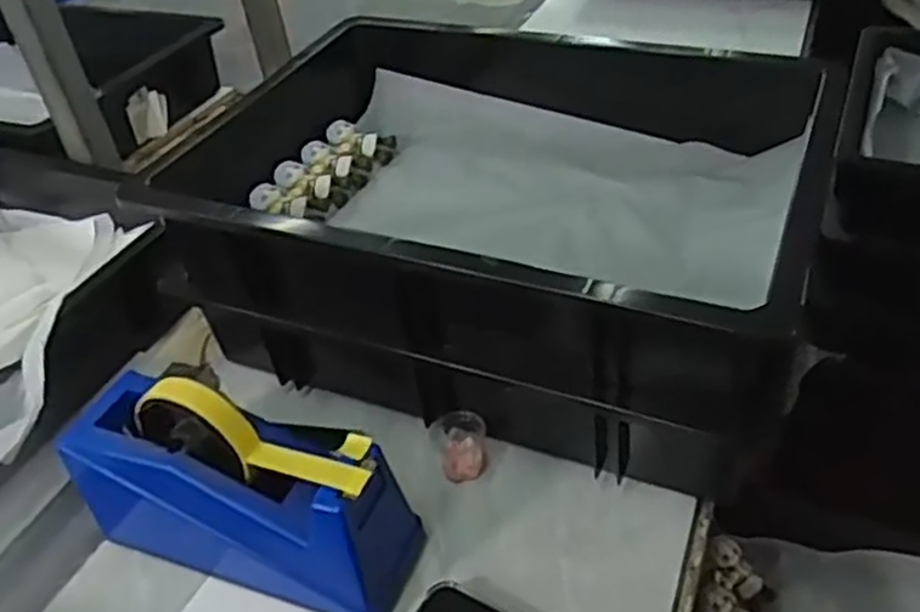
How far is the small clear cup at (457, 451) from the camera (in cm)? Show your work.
Endpoints: (457, 410), (457, 483)
Physical size ≈ 5.1 cm
Apparent size = 483 - 410 = 73 px
Focal length ≈ 810 px
Depth = focal length × physical size / apparent size = 810 × 5.1 / 73 = 56.6 cm
